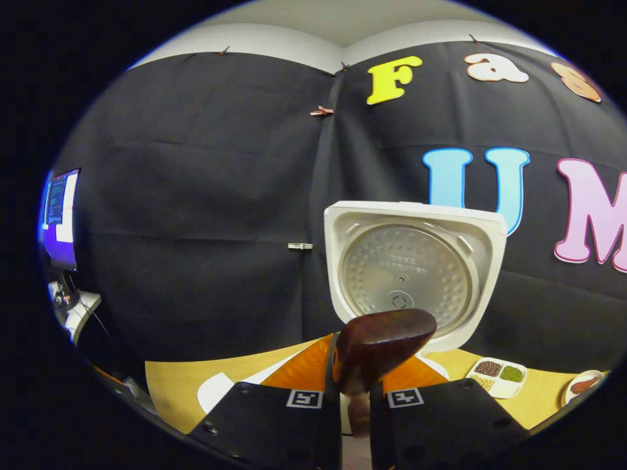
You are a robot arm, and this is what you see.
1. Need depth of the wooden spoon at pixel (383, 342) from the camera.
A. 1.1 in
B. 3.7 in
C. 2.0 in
C
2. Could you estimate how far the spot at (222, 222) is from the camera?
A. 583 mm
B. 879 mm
B
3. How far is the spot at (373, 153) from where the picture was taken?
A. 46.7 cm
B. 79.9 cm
B
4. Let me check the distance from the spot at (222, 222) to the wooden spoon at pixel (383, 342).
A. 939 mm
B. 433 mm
A
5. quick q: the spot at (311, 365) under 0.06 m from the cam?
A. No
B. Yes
A
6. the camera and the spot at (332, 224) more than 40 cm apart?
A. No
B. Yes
A
